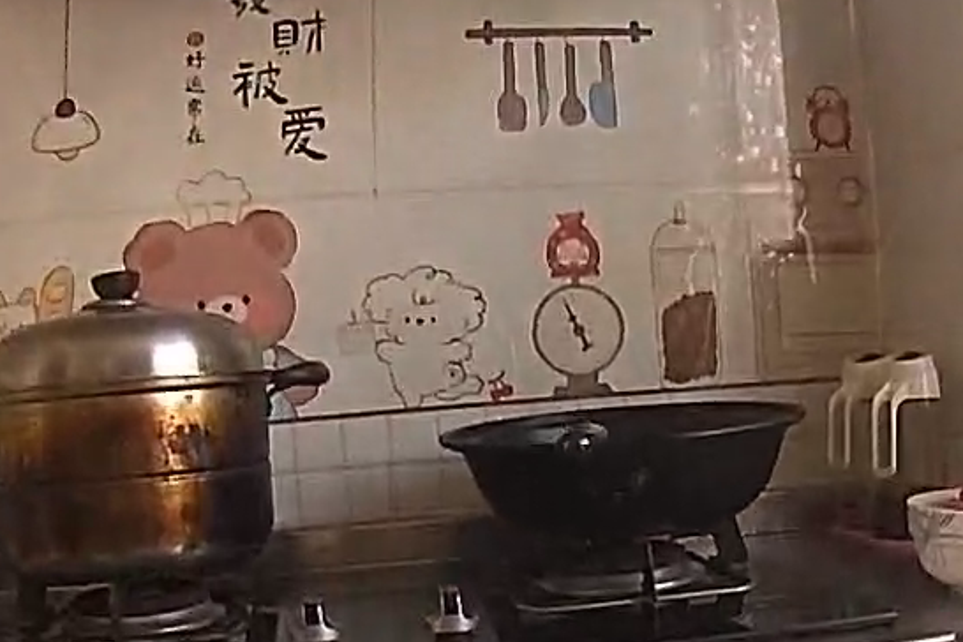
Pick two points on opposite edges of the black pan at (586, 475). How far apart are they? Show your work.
Real size ≈ 25.3 cm
Edge pixels: (476, 486), (775, 463)
Size in pixels = √((775 - 476)² + (486 - 463)²) = 300 px
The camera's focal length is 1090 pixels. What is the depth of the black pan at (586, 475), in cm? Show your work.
Depth = focal length · real size / size in pixels = 1090 · 25.3 / 300 = 91.9 cm
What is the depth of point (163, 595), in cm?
81.9
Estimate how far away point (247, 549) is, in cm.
85.3
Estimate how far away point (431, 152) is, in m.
1.166
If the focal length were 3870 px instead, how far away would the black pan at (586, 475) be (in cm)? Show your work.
Depth = focal length · real size / size in pixels = 3870 · 25.3 / 300 = 326.4 cm
